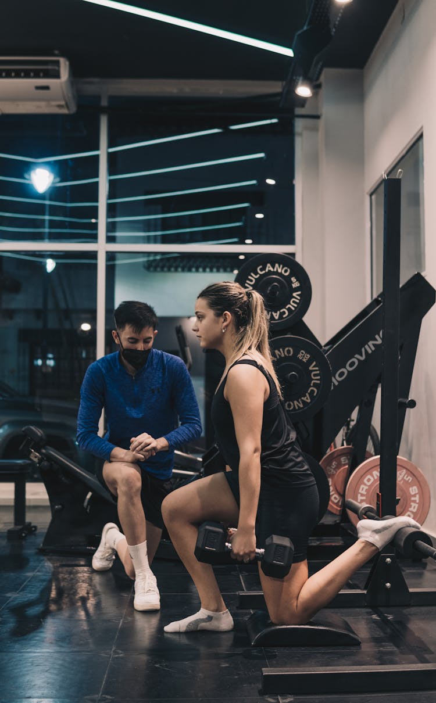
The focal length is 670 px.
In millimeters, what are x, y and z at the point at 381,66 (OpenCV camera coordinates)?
(1316, -2301, 5422)

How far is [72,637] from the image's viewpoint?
2.43 meters

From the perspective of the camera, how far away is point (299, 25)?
17.0 ft

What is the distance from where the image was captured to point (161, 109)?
20.6 feet

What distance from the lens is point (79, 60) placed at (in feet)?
19.0

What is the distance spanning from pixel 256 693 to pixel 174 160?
17.5 feet

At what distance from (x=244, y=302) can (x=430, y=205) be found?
2.27 m

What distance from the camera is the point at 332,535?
4.00 m

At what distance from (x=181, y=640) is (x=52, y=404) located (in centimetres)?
409

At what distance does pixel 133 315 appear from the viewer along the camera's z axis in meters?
3.01

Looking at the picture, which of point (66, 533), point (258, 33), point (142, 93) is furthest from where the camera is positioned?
point (142, 93)

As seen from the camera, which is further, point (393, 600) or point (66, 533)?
point (66, 533)

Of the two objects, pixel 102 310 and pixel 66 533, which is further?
pixel 102 310

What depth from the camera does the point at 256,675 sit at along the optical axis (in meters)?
2.07

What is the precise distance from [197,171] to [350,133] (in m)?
1.45

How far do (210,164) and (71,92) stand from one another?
4.63 ft

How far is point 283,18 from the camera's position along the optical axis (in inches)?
200

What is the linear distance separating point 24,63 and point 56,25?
1.68 ft

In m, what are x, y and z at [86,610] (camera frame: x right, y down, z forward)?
(-0.54, 1.07, 2.77)

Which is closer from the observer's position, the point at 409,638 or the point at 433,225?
the point at 409,638

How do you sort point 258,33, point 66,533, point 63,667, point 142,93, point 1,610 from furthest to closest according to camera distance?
point 142,93, point 258,33, point 66,533, point 1,610, point 63,667

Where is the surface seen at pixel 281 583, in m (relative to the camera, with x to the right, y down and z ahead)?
(0.21, 0.77, 2.22)

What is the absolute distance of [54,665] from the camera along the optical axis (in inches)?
84.8
